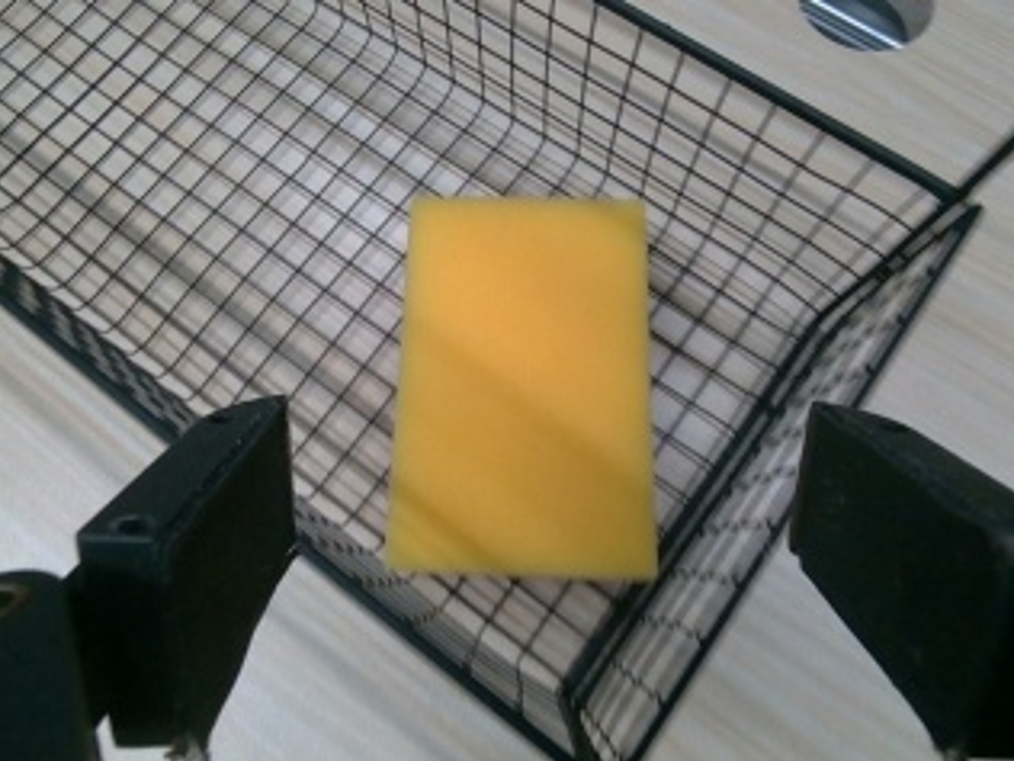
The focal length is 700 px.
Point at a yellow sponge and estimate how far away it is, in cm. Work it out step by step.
Location: (524, 386)
Opposite edges: (520, 577), (529, 201)
Span in the image = sqrt((529 - 520)^2 + (577 - 201)^2) = 376 px
Physical span ≈ 10.4 cm
Distance = focal length * physical span / span in the image = 700 * 10.4 / 376 = 19.4 cm
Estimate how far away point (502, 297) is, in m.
0.192
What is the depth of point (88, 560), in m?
0.062
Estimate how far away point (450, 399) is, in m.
0.185
